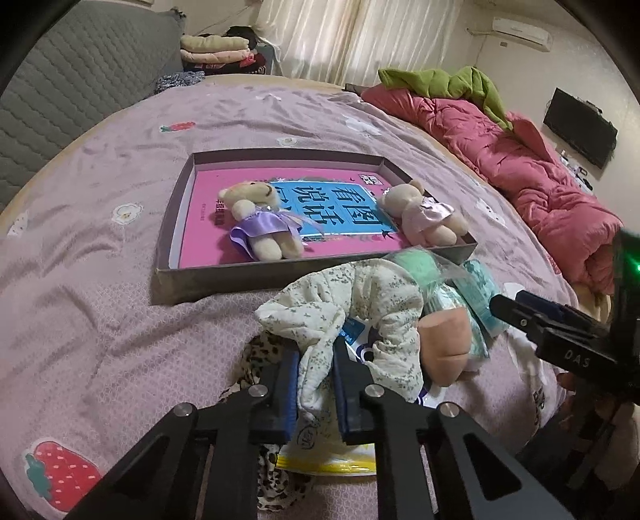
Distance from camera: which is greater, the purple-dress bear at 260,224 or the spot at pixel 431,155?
spot at pixel 431,155

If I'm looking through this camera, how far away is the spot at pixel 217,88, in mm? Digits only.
612

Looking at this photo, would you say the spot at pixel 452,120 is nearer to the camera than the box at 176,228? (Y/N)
N

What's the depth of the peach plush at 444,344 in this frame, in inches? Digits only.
5.1

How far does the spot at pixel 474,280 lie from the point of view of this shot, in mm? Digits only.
193

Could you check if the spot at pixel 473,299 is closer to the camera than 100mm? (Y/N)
N

